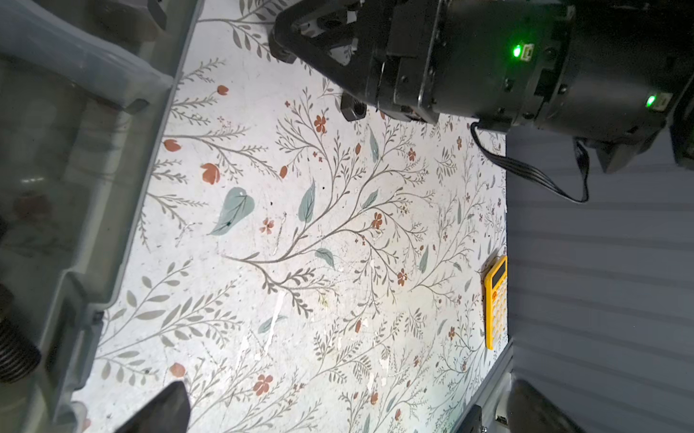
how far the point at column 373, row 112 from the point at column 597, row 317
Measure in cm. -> 58.0 centimetres
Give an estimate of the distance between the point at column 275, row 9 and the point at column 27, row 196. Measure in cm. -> 17.1 centimetres
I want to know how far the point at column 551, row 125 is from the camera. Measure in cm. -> 16.5 centimetres
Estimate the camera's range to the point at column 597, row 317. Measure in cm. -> 58.5 centimetres
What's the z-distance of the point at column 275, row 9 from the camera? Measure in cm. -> 21.7 centimetres
